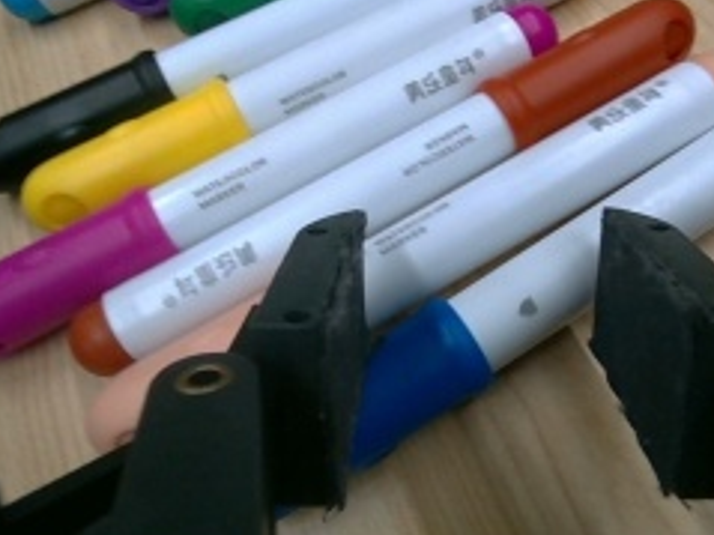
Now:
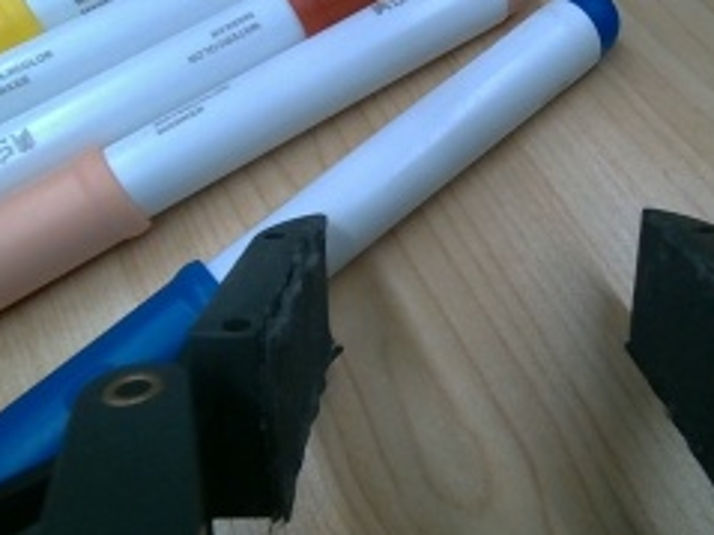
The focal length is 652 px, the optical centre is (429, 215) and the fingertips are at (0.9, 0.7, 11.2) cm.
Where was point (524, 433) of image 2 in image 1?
out of view
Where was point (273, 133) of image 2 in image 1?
[487, 249]
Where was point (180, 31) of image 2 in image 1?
[391, 139]
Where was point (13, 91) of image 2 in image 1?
[229, 197]
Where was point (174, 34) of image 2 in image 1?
[385, 142]
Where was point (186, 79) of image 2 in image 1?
[402, 192]
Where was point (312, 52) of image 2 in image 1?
[528, 168]
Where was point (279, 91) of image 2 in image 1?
[497, 209]
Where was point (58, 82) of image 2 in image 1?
[273, 189]
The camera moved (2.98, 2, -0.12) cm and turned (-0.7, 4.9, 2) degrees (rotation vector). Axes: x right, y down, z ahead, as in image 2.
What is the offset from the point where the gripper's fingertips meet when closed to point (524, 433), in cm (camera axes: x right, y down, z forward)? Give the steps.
Match in image 1: out of view, so can't triangulate
Depth ≈ 10.3 cm
Right of the camera = (x - centre x) × depth / focal length = (524 - 429) × 10.3 / 652 = 1.5 cm
Down from the camera = (y - centre y) × depth / focal length = (433 - 215) × 10.3 / 652 = 3.4 cm
From the fingertips = (right, down, depth) - fingertips = (1.5, 3.4, 10.3) - (0.9, 0.7, 11.2) = (0.6, 2.7, -0.9) cm
Between the fingers? no
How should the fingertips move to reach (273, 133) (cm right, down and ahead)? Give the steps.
Match in image 1: (487, 249)
Lens distortion: small
With the camera's turn undone = (487, 249) rotated by (0.7, -4.9, -2) degrees = (432, 240)
Disparity in x = 432 - 273 = 159 px
Pixels from centre = 432 - 429 = 3 px
Depth = (focal length × move right - pixels from centre × move ahead) / disparity = (652 × 2.98 - 3 × (-0.12)) / 159 = (1942.96 - (-0.36)) / 159 = 1943.32 / 159 = 12.2 cm
Right of the camera = (x - centre x) × depth / focal length = (273 - 429) × 12.2 / 652 = -2.9 cm
Down from the camera = (y - centre y) × depth / focal length = (133 - 215) × 12.2 / 652 = -1.5 cm
From the fingertips = (right, down, depth) - fingertips = (-2.9, -1.5, 12.2) - (0.9, 0.7, 11.2) = (-3.8, -2.2, 1.0) cm
Between the fingers? no
